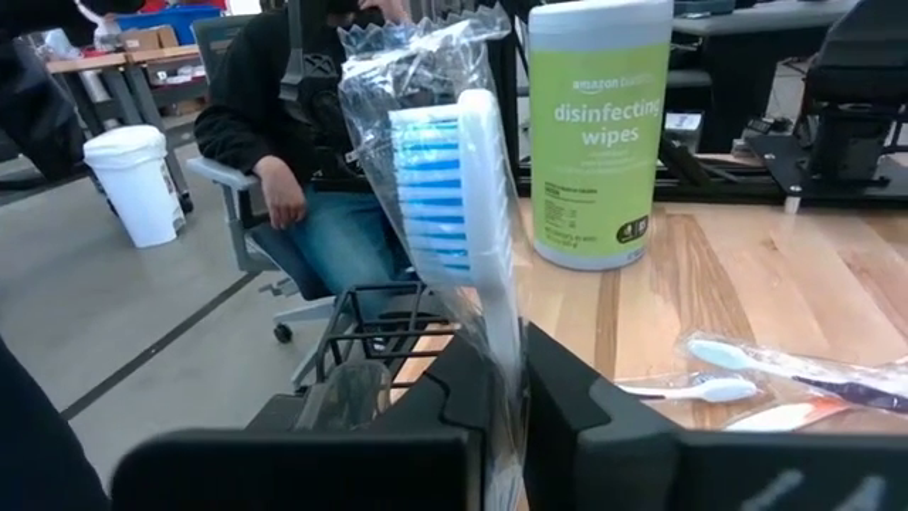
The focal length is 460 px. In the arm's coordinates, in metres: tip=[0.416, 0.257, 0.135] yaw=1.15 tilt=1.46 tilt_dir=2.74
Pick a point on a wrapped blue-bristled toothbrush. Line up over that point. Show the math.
Wrapped blue-bristled toothbrush: at (454, 199)
Where the gripper would land: below the picture
Offset right in the picture ≈ -0.006 m
Offset up in the picture ≈ -0.019 m (measured in the arm's xy plane; from this camera angle, the point appears above the landing spot)
Picture right, in the arm's axes = (cos(yaw), sin(yaw)) = (cos(1.15), sin(1.15)) = (0.408, 0.913)
Picture up, in the arm's axes = (-sin(yaw), cos(yaw)) = (-0.913, 0.408)
Move = offset right · picture right + offset up · picture up = -0.006 · (0.408, 0.913) + (-0.019) · (-0.913, 0.408) = (0.015, -0.013) m
Goal = tip + move = (0.416, 0.257) + (0.015, -0.013) = (0.431, 0.244) m
Length of the move = √(0.015² + (-0.013)²) = 0.01985 m
Lined up before the move (within 0.02 m)? 0.01985 < 0.02, so yes
